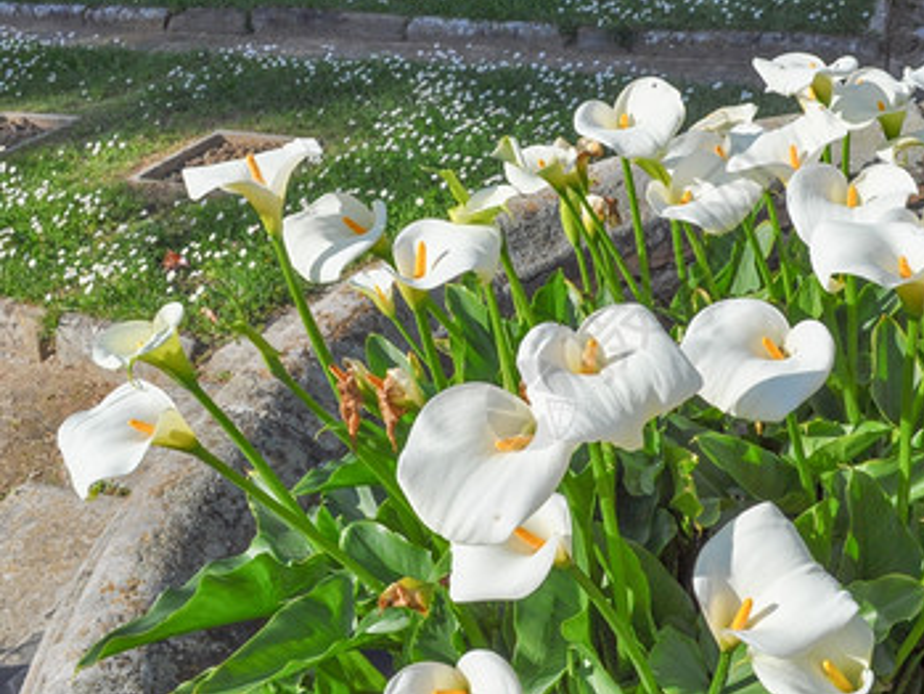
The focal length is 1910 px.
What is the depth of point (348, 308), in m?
1.969
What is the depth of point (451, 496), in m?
1.224
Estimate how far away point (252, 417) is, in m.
1.793
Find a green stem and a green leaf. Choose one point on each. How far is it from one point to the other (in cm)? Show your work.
Green stem: pixel (287, 517), depth ≈ 145.6 cm
Green leaf: pixel (215, 599), depth ≈ 147.9 cm
Gap in the image plane ≈ 8.9 cm
Depth gap = 147.9 - 145.6 = 2.3 cm
Distance = √(gap in the image plane² + depth gap²) = √(8.9² + 2.3²) = 9.2 cm
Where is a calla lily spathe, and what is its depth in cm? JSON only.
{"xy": [604, 374], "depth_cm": 123.0}
